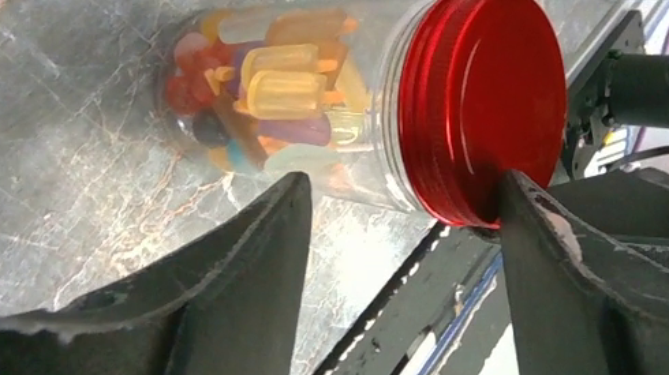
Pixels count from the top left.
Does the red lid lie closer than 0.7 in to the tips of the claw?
nope
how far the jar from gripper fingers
1.0 in
